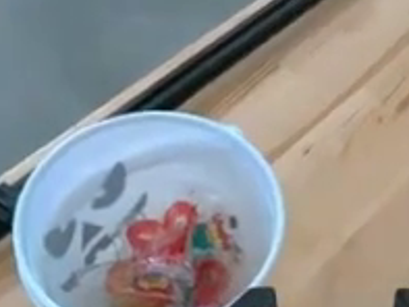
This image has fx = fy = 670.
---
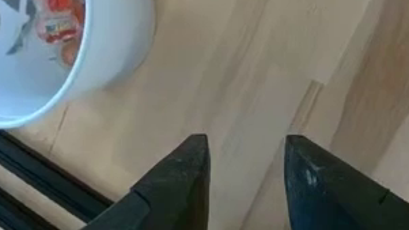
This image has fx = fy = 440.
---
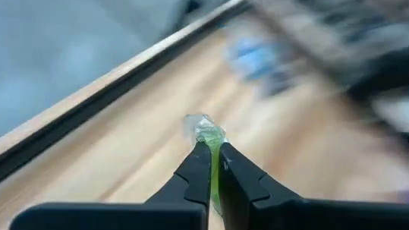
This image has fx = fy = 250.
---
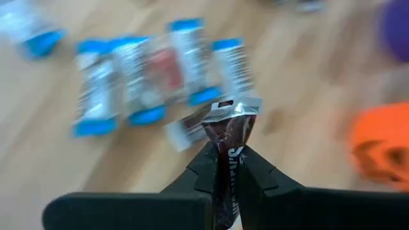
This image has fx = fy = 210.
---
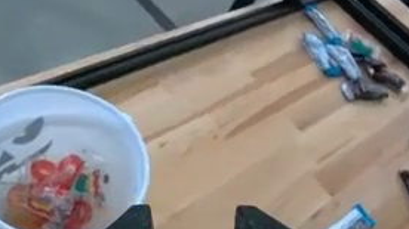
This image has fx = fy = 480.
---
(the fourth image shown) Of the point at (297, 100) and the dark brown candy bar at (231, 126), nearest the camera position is the dark brown candy bar at (231, 126).
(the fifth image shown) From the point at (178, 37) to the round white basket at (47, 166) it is 318 mm.
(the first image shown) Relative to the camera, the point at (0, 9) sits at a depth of 1975 mm.
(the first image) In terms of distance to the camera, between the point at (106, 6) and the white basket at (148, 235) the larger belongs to the point at (106, 6).
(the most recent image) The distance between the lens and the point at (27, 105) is 405 mm.
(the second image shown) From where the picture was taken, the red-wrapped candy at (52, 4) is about 321 mm away.
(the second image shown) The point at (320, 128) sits 324 mm from the camera.
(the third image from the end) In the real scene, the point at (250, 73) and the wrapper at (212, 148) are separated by 468 mm, point to point.
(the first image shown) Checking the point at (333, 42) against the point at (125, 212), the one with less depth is the point at (125, 212).
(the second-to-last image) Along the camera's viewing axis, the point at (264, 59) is 261 mm out.
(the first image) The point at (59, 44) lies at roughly 1886 mm from the camera.
